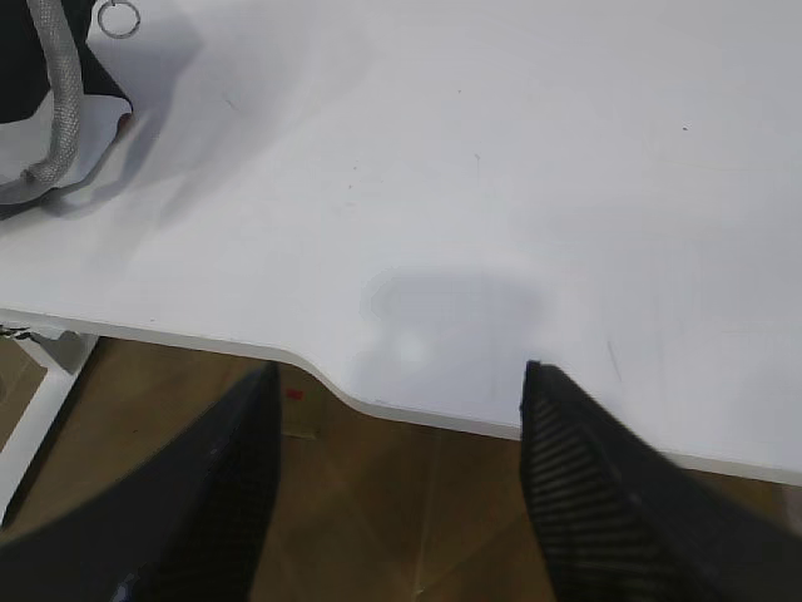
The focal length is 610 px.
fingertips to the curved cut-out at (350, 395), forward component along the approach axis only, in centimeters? About 18.4 centimeters, forward only.
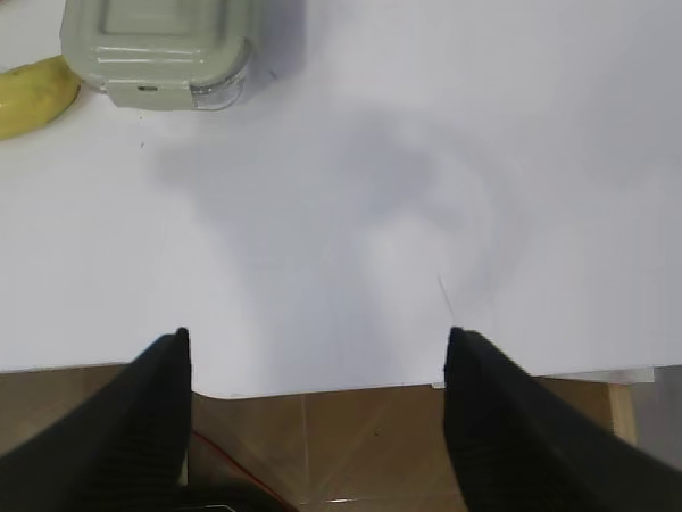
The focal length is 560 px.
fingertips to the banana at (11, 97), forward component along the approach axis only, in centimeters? About 23.2 centimeters, forward only.
